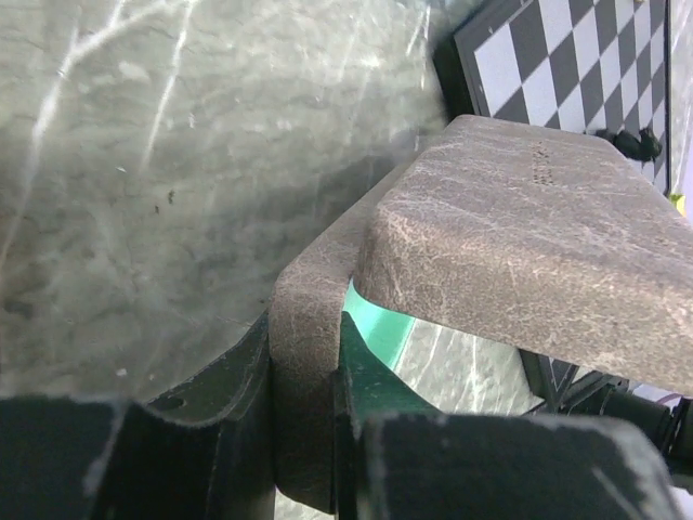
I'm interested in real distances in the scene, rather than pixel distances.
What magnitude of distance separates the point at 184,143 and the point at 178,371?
0.271 feet

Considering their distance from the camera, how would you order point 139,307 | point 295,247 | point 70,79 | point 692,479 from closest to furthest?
1. point 70,79
2. point 139,307
3. point 295,247
4. point 692,479

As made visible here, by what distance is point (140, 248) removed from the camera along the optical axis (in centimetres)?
15.4

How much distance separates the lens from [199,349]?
0.578 ft

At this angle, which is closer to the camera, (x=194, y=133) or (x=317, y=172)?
(x=194, y=133)

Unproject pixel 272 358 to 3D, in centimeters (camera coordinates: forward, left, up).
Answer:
(10.3, 1.6, -2.2)

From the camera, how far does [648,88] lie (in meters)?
0.421

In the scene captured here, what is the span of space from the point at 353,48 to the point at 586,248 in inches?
6.23

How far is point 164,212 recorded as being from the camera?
0.517 feet

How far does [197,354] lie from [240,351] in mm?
82

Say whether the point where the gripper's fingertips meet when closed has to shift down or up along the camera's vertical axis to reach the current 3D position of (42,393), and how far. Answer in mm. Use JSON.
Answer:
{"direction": "down", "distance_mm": 23}

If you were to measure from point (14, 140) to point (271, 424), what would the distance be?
10.5cm

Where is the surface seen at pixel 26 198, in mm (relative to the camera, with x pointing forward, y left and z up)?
(129, 91, 17)

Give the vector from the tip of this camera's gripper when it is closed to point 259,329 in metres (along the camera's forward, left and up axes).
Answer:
(-0.030, 0.011, 0.001)

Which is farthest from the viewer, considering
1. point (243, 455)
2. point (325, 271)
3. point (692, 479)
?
point (692, 479)

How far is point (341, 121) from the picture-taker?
0.206 meters

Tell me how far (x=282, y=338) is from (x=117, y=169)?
0.292ft

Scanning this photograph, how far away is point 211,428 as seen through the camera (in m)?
0.051

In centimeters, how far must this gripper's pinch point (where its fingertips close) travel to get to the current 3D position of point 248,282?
4.8

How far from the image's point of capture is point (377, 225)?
8.4cm

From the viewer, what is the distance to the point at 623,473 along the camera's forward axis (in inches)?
1.24

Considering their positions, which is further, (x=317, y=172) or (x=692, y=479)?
(x=692, y=479)

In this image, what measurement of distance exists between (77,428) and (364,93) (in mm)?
203

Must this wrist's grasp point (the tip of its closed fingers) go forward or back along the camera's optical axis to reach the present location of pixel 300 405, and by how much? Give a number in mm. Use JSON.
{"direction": "back", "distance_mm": 56}

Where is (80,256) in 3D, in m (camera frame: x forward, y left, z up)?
(0.141, 0.082, 0.001)

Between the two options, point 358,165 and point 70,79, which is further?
point 358,165

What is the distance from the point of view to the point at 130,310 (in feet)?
0.509
